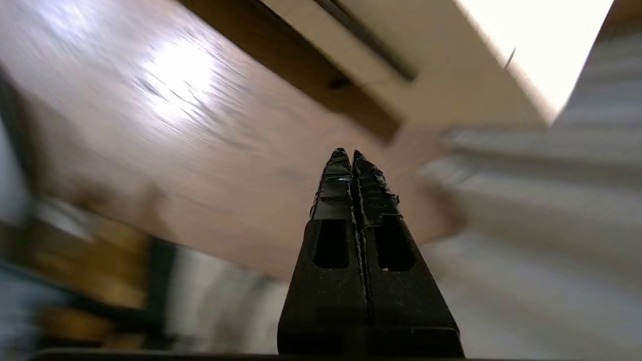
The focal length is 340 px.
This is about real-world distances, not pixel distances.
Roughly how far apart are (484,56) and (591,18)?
192mm

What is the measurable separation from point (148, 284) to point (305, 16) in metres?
0.56

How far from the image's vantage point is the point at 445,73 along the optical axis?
466 millimetres

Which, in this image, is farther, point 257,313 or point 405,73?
point 257,313

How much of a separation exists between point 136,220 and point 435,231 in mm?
750

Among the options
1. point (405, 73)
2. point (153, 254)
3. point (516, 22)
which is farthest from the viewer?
point (153, 254)

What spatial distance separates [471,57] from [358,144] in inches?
16.48

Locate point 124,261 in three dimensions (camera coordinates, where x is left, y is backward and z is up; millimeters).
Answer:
(362, -609, -149)

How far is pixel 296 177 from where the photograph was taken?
0.75 metres

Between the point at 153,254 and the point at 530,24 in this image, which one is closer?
the point at 530,24

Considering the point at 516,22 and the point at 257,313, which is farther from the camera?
the point at 257,313

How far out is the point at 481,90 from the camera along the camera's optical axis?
0.47m

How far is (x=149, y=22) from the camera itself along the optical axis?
22.91 inches

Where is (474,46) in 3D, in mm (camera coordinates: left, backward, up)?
(-178, -388, 155)

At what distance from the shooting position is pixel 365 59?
53.9 cm

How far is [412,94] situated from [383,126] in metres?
0.27

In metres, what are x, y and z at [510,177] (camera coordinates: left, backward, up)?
(-0.417, -0.739, 0.007)

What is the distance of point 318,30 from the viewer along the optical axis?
1.740ft

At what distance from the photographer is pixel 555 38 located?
0.42m

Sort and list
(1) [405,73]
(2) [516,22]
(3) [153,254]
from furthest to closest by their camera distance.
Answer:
(3) [153,254] > (1) [405,73] > (2) [516,22]

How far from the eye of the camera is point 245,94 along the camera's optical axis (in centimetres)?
67.4

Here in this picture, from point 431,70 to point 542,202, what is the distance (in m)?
0.41

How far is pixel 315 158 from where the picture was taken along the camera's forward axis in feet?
2.51
